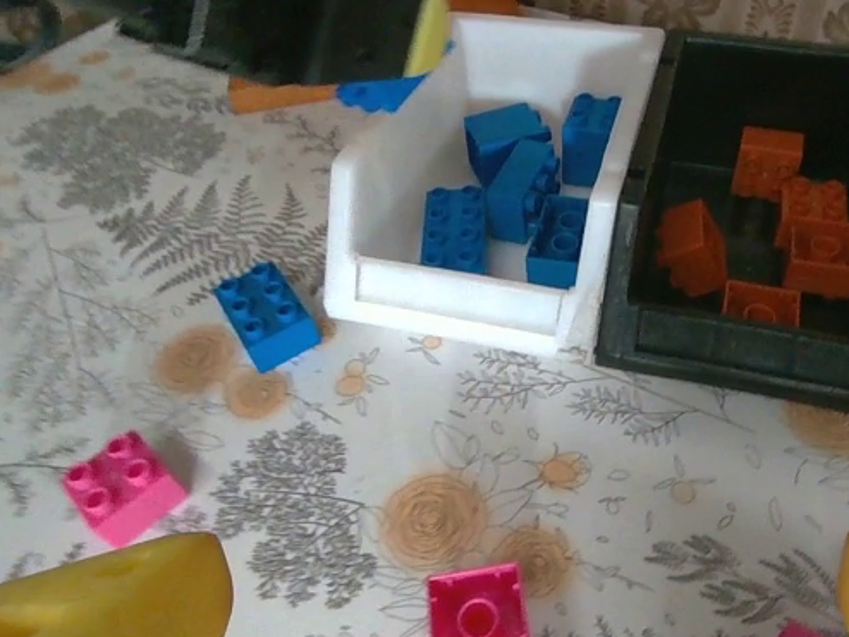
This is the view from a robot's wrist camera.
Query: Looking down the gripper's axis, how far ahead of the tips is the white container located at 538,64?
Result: 321 mm
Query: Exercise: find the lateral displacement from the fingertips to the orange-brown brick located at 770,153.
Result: right: 128 mm
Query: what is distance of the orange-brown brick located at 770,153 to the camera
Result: 347 mm
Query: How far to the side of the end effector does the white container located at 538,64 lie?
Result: right: 8 mm
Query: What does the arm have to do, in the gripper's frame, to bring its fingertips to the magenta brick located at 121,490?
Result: left: 155 mm, then down: 99 mm, then forward: 133 mm
